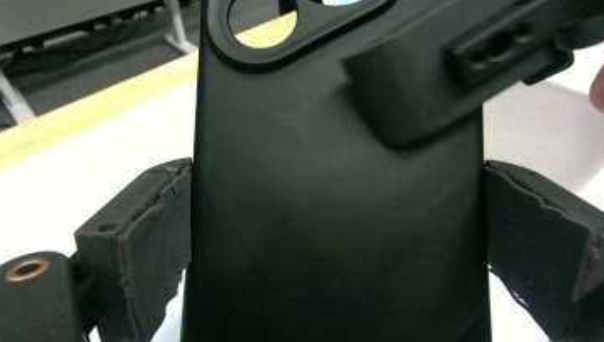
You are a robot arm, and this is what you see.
The 3D distance between the spot at (24,95) and the spot at (461,319) comes to 192 cm.
Along the camera's viewing axis, the spot at (461,319) is 8 cm out.
The spot at (24,95) lies at roughly 152 cm from the camera.
From where the picture was taken, the spot at (226,221) is about 8 cm away.
The spot at (292,160) sits 8 cm from the camera.
Of the two, the spot at (7,226) and the spot at (406,296), the one nearest the camera is the spot at (406,296).
In the real scene, the spot at (7,226) and the spot at (292,160) are separated by 30 cm, point to point.
Measured in 3D, the distance from the spot at (406,296) to the spot at (226,221) is 4 cm.
